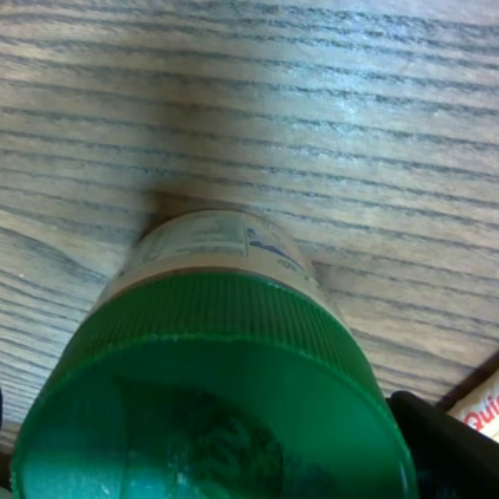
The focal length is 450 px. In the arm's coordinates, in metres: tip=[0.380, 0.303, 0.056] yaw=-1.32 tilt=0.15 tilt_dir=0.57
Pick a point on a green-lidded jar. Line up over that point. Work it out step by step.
Green-lidded jar: pixel (211, 399)
Spot straight below the gripper: (189, 412)
Offset right in the image ~ 0.005 m
Offset up in the image ~ 0.019 m
Image right, in the arm's axes = (cos(yaw), sin(yaw)) = (cos(-1.32), sin(-1.32)) = (0.248, -0.969)
Image up, in the arm's axes = (-sin(yaw), cos(yaw)) = (0.969, 0.248)
Move = offset right * image right + offset up * image up = 0.005 * (0.248, -0.969) + 0.019 * (0.969, 0.248) = (0.020, 0.000) m
Target = tip + move = (0.380, 0.303) + (0.020, 0.000) = (0.400, 0.303) m
Length of the move = sqrt(0.020**2 + 0.000**2) = 0.02000 m
Lined up to begin with (within 0.02 m)? 0.02000 >= 0.02, so no
